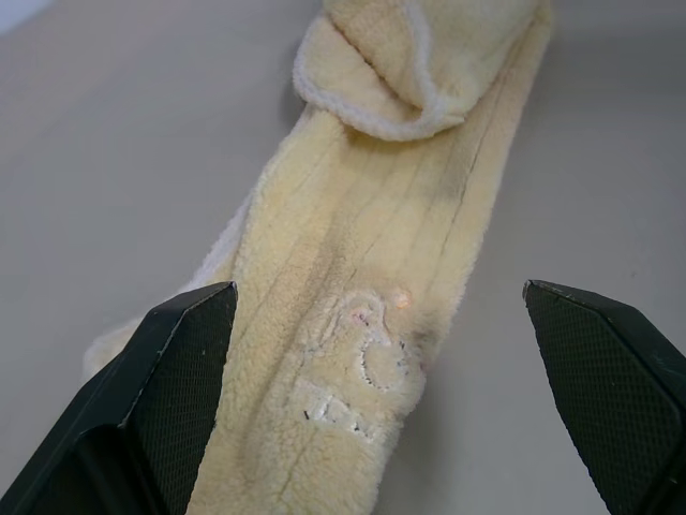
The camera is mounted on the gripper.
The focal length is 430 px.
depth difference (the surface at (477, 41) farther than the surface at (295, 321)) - 65 mm
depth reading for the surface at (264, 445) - 114 mm
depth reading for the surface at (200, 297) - 87 mm
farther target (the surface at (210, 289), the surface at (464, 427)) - the surface at (464, 427)
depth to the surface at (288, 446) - 112 mm
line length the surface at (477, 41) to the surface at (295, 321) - 166 mm
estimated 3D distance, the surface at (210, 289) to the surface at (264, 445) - 48 mm
